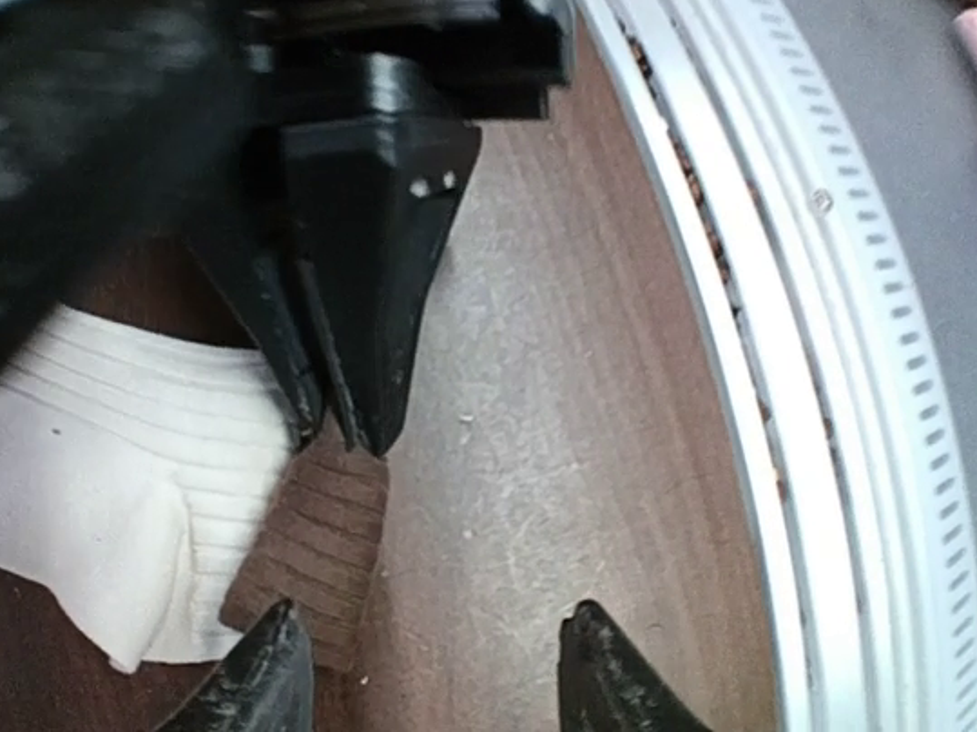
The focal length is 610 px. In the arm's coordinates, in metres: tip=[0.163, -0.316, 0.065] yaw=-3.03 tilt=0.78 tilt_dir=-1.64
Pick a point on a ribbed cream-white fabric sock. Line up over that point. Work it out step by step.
Ribbed cream-white fabric sock: at (113, 473)
Spot straight below the gripper: (396, 592)
Gap right in the image ≈ -0.076 m
Gap up in the image ≈ 0.027 m
Image right, in the arm's axes = (cos(yaw), sin(yaw)) = (cos(-3.03), sin(-3.03)) = (-0.994, -0.111)
Image up, in the arm's axes = (-sin(yaw), cos(yaw)) = (0.111, -0.994)
Move = gap right * image right + gap up * image up = -0.076 * (-0.994, -0.111) + 0.027 * (0.111, -0.994) = (0.079, -0.018) m
New position = tip + move = (0.163, -0.316) + (0.079, -0.018) = (0.242, -0.334) m
Length of the move = sqrt(0.079^2 + (-0.018)^2) = 0.081 m
Lined up before the move (within 0.02 m)? 0.081 >= 0.02, so no
